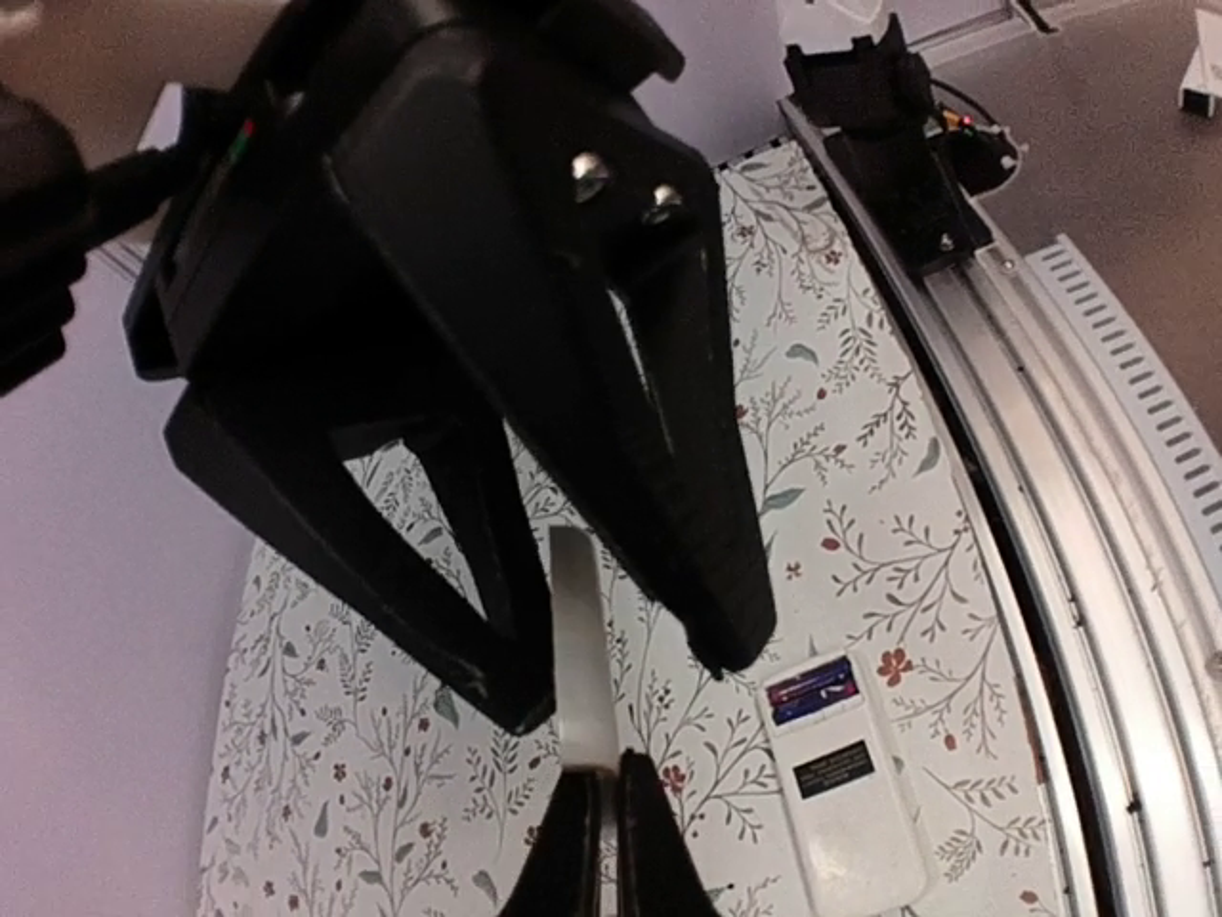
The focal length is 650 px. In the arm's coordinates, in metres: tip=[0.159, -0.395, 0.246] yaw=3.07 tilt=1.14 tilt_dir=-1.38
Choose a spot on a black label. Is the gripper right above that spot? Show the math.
Black label: pixel (846, 765)
Spot straight below the gripper: (850, 814)
Error right in the picture ≈ 0.000 m
Error up in the picture ≈ 0.024 m
Picture right, in the arm's axes = (cos(yaw), sin(yaw)) = (cos(3.07), sin(3.07)) = (-0.997, 0.072)
Picture up, in the arm's axes = (-sin(yaw), cos(yaw)) = (-0.072, -0.997)
Move = error right × picture right + error up × picture up = 0.000 × (-0.997, 0.072) + 0.024 × (-0.072, -0.997) = (-0.002, -0.024) m
Goal = tip + move = (0.159, -0.395) + (-0.002, -0.024) = (0.157, -0.419) m
Length of the move = √((-0.002)² + (-0.024)²) = 0.024 m
Lined up (within 0.02 m)? 0.024 ≥ 0.02, so no
